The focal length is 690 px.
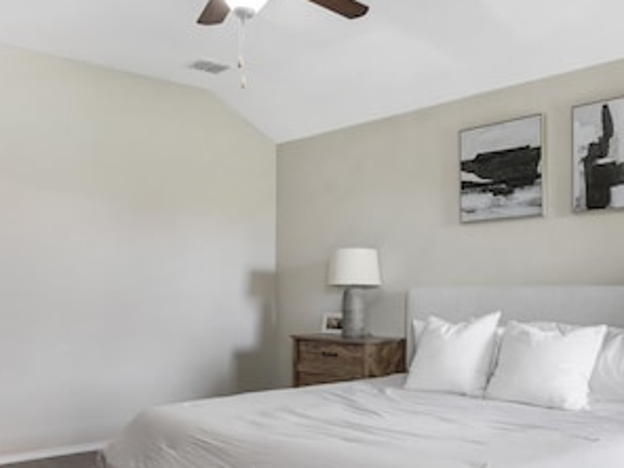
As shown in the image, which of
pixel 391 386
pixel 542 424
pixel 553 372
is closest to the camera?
pixel 542 424

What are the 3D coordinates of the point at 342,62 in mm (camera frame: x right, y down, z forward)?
(217, -1140, 4738)

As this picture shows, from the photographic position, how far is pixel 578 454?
2.21 m

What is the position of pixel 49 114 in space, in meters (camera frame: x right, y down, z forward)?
(-1.79, -0.80, 4.89)

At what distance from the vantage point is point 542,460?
2105 mm

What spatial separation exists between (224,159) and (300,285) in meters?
1.23

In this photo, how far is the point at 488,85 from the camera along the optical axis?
176 inches

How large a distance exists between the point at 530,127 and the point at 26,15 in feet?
10.1

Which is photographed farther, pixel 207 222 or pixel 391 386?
pixel 207 222

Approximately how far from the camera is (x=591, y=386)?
334 cm

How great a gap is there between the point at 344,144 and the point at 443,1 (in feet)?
6.24

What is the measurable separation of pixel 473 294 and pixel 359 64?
67.5 inches

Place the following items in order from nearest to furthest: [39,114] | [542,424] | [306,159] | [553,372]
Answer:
[542,424]
[553,372]
[39,114]
[306,159]

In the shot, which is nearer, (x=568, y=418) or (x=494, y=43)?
(x=568, y=418)

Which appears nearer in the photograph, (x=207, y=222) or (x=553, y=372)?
(x=553, y=372)

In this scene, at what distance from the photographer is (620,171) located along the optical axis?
12.5ft

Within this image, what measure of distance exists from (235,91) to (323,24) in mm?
1609

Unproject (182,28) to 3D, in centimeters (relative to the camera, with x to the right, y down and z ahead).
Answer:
(-79, -125, 439)

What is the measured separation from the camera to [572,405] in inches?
120

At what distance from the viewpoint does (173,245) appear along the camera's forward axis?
545 centimetres

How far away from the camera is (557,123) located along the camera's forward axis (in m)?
4.13

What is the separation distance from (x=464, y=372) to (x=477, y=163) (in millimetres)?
1529

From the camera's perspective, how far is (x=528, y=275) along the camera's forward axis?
4214 mm
